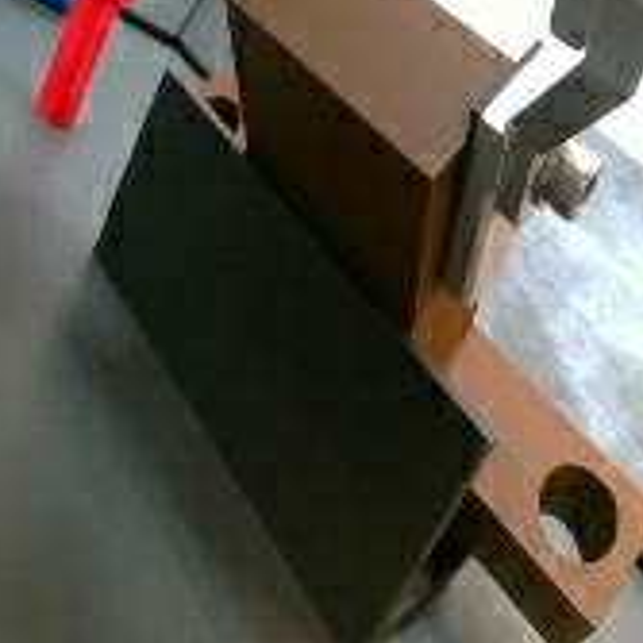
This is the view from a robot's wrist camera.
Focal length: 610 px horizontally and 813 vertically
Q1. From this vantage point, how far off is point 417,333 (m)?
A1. Roughly 0.137 meters.

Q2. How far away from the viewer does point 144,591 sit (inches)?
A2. Approximately 4.4 inches.

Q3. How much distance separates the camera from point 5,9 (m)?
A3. Maybe 0.298 meters.

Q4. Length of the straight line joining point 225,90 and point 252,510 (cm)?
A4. Best guess: 11.8 centimeters.

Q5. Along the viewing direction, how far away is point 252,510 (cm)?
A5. Depth: 14.8 centimeters.

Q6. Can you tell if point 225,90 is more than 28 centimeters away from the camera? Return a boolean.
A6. false

